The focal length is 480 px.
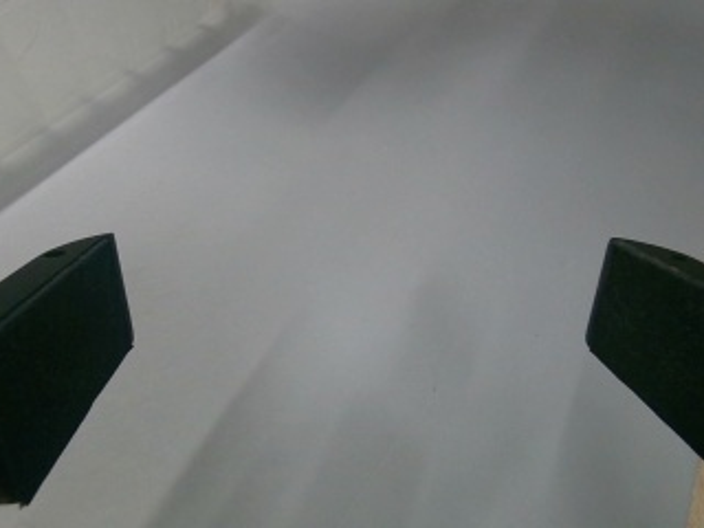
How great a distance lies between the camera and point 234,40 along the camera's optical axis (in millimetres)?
240

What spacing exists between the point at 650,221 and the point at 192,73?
0.20 m

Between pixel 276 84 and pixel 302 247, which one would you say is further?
pixel 276 84

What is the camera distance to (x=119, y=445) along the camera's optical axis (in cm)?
12.5

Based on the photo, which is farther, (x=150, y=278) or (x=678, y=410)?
(x=150, y=278)

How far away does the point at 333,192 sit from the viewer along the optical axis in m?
0.18

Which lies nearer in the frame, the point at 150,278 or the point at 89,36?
the point at 150,278

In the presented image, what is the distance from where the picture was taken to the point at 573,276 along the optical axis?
0.546 ft

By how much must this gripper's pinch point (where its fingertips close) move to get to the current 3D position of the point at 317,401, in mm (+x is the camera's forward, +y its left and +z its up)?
(24, 13, -37)

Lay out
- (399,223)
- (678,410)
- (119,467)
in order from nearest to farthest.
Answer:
(678,410)
(119,467)
(399,223)

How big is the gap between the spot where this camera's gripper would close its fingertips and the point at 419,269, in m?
0.06

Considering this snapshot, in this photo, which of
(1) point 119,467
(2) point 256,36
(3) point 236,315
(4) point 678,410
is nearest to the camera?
(4) point 678,410

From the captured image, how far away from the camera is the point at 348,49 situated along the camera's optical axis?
9.43 inches

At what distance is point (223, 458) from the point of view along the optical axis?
12.5cm

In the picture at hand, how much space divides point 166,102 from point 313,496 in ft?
0.57

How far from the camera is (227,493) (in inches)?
4.73

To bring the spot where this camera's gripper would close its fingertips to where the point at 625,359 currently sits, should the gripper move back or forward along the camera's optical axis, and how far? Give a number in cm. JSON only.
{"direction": "back", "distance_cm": 2.7}

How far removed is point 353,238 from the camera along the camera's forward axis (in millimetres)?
171

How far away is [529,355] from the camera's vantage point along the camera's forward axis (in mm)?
148

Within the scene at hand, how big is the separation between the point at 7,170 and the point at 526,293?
201 mm

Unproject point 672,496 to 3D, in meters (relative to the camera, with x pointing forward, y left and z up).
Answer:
(0.127, -0.082, -0.060)

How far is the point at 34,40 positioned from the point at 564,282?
21.0 cm

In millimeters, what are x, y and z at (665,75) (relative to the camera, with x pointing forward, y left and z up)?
(238, -151, 91)

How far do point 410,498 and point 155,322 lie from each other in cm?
9.1

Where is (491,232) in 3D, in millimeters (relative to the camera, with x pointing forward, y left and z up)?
(176, -50, 12)

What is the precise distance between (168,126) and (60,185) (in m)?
0.05

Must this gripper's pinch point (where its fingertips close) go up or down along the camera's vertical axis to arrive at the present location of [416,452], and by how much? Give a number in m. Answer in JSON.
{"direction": "down", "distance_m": 0.049}
